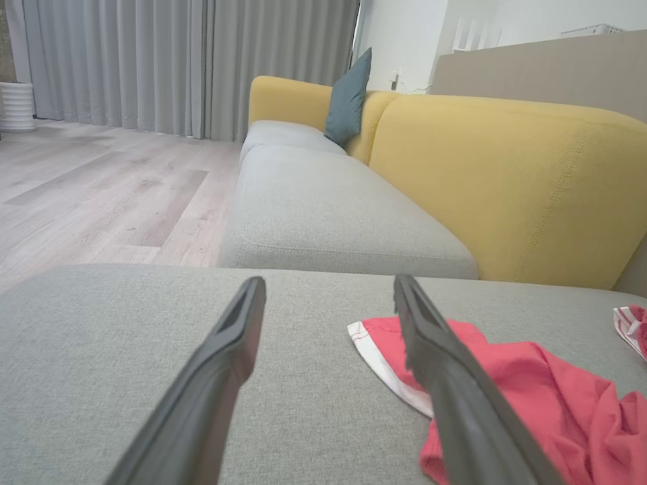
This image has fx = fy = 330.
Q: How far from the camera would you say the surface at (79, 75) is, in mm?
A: Close to 3111 mm.
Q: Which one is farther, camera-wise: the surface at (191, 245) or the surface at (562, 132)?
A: The surface at (191, 245).
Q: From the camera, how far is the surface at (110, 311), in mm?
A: Estimated at 336 mm.
